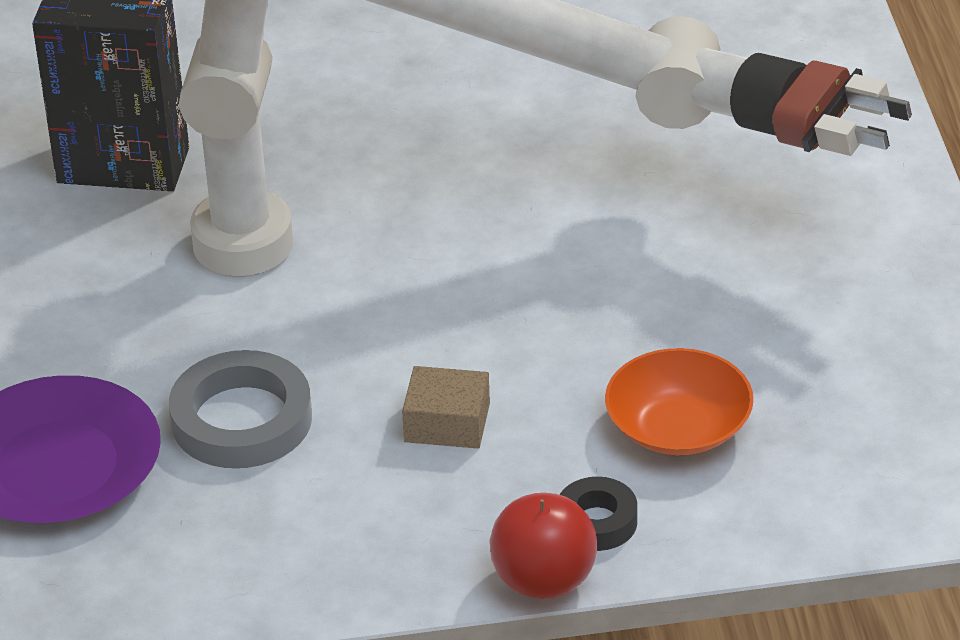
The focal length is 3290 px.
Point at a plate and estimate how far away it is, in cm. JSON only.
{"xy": [71, 447], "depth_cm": 263.6}
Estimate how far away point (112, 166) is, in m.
2.872
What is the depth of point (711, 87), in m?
2.715
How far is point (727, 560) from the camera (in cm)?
252.4
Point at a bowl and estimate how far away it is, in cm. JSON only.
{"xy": [679, 400], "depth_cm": 265.4}
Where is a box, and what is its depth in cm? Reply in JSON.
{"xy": [112, 92], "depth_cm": 281.6}
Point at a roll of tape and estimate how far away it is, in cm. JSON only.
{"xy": [244, 441], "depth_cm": 260.6}
